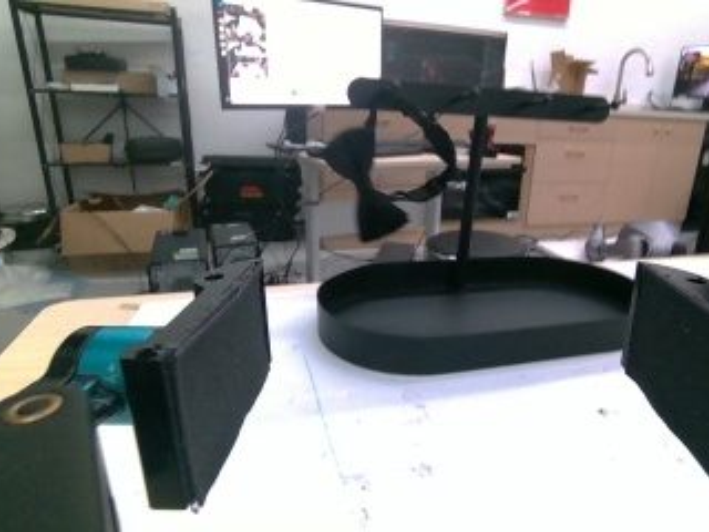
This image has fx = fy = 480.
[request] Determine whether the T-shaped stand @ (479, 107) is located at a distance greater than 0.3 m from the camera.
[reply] yes
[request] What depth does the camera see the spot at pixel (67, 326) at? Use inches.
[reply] approx. 17 in
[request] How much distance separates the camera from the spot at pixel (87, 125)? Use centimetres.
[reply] approx. 295 cm
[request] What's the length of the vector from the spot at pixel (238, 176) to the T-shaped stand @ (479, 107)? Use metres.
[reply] approx. 2.52 m
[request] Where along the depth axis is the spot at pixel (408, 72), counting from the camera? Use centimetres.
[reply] approx. 192 cm
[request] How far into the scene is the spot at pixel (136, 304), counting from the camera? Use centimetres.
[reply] approx. 47 cm
